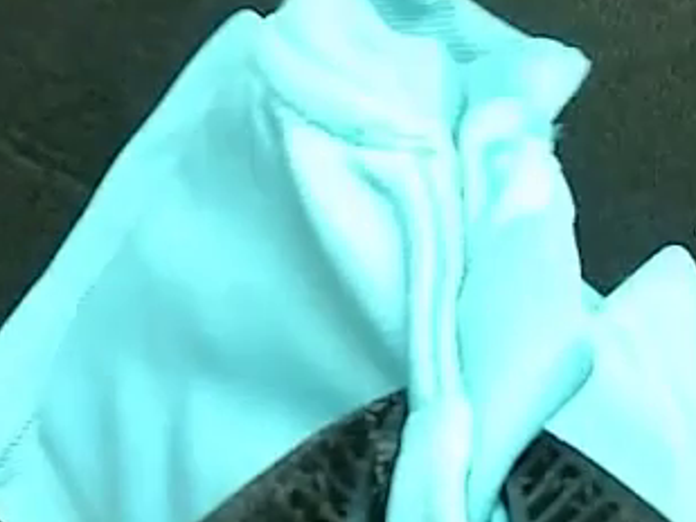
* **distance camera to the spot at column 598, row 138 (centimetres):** 26.1
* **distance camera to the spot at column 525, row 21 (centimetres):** 26.2
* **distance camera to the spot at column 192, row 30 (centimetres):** 27.7
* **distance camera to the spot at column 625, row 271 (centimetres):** 26.2
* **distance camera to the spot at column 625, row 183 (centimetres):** 26.1
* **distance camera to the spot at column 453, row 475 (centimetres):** 12.0
